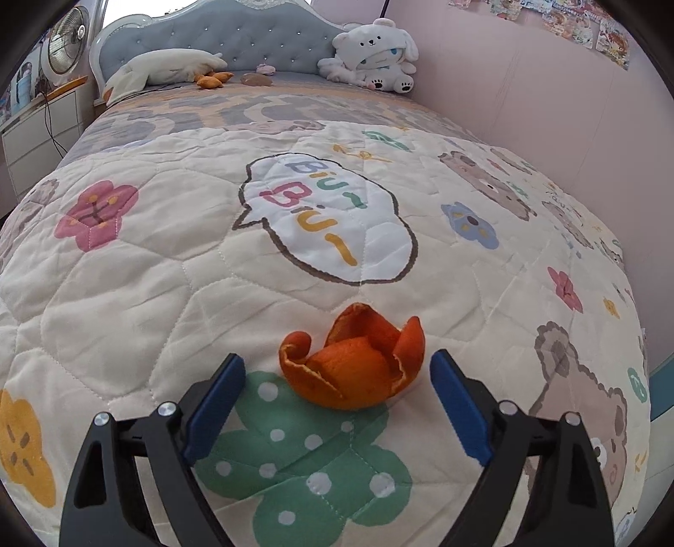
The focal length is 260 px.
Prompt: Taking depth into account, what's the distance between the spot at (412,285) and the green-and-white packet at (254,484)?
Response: I don't see any green-and-white packet in this image.

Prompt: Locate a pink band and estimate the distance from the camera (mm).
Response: I don't see the pink band anywhere in the frame.

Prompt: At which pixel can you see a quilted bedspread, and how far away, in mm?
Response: (127,303), 107 millimeters

